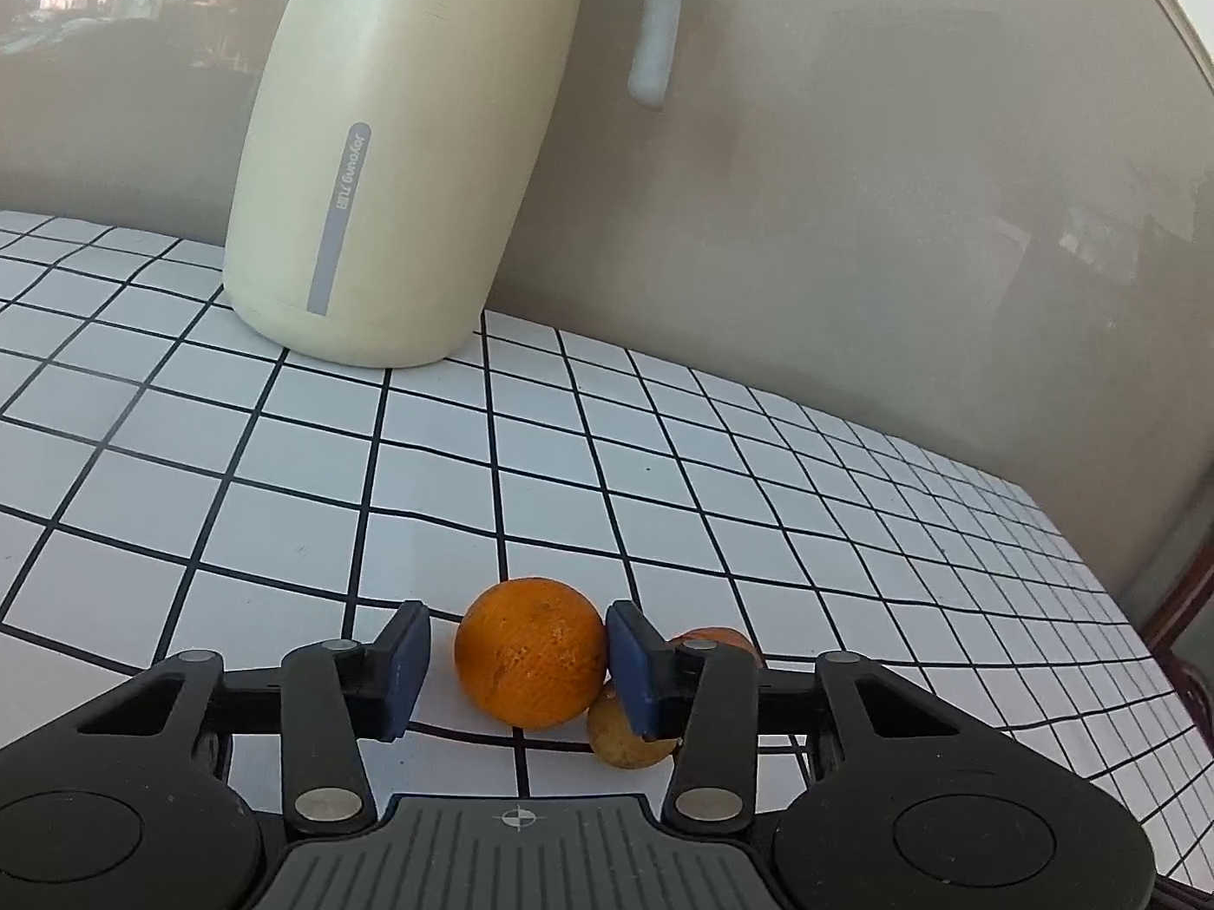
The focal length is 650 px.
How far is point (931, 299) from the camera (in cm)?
42.2
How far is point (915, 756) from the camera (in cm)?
6.2
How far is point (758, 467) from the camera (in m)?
0.329
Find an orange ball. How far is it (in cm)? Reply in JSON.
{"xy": [531, 643], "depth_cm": 14.4}
